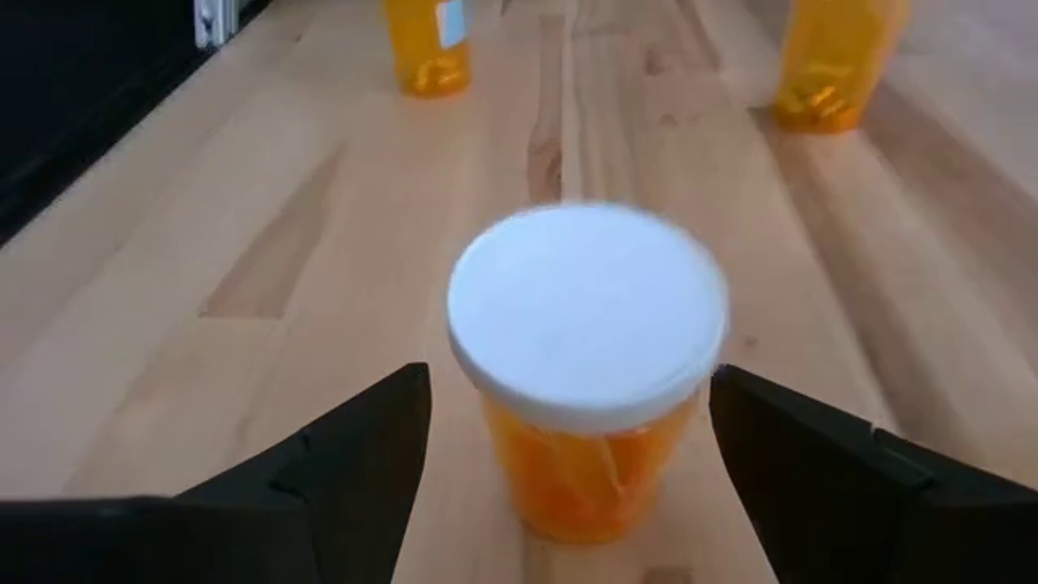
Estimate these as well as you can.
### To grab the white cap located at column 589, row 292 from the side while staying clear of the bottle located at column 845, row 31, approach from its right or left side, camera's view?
Left

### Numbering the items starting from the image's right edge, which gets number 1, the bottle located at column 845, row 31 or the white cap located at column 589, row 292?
The bottle

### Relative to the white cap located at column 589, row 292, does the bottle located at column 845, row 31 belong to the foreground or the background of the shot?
The background

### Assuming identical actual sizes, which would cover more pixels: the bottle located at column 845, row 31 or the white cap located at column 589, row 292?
The white cap

